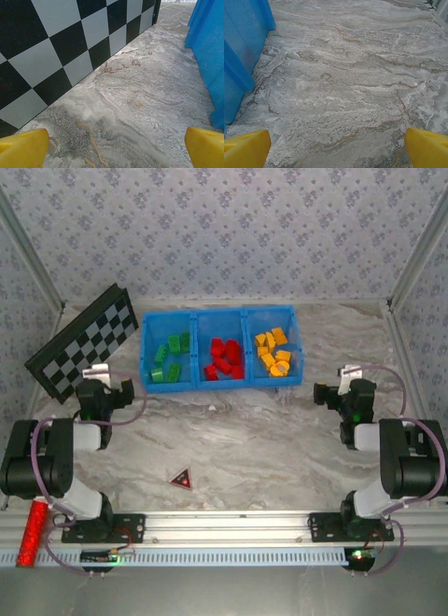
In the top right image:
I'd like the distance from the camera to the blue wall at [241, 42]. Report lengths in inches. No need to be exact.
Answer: About 6 inches.
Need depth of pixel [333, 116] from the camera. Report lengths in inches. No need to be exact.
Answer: About 6 inches.
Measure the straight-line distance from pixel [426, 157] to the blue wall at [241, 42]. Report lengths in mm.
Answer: About 206 millimetres.
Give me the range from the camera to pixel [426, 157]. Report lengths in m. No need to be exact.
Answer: About 0.07 metres.
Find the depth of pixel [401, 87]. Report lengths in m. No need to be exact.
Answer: About 0.18 metres.
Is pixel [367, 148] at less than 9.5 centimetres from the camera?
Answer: No.
